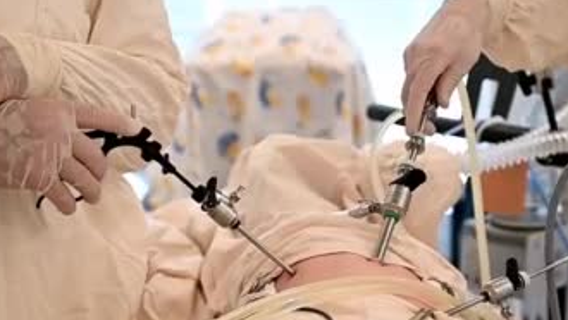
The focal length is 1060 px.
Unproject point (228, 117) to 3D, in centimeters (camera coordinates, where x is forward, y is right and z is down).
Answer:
(284, -15, -11)

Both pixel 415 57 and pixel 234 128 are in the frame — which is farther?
pixel 234 128

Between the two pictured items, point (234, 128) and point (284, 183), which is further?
point (234, 128)

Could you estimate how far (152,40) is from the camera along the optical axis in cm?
146

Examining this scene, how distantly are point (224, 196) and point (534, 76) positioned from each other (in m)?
0.84

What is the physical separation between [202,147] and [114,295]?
1440mm

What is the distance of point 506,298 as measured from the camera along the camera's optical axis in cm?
128

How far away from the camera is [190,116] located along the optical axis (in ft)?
9.32

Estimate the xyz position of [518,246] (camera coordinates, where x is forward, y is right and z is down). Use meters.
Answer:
(2.26, 0.50, 0.18)

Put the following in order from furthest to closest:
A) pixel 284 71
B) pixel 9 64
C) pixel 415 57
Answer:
pixel 284 71 → pixel 415 57 → pixel 9 64

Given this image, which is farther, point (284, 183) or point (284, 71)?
point (284, 71)

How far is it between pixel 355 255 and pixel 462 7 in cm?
37

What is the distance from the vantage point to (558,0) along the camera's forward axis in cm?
153

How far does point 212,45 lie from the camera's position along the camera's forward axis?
2.89 meters

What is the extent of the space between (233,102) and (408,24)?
35.9 inches

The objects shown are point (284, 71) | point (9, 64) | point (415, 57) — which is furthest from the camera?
point (284, 71)

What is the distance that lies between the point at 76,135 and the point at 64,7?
21 centimetres

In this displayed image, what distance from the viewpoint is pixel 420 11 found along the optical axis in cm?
346

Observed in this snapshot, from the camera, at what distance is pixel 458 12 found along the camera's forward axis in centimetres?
146

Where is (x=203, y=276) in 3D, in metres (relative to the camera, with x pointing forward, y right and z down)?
(1.63, -0.12, 0.18)

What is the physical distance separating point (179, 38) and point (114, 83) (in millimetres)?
2287

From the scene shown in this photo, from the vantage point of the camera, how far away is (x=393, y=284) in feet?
4.31

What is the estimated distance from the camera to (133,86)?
4.61 feet
